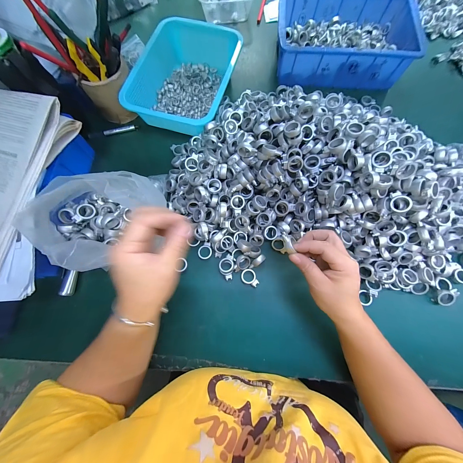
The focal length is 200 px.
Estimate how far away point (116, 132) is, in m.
0.434
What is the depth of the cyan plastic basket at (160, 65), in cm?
43.3
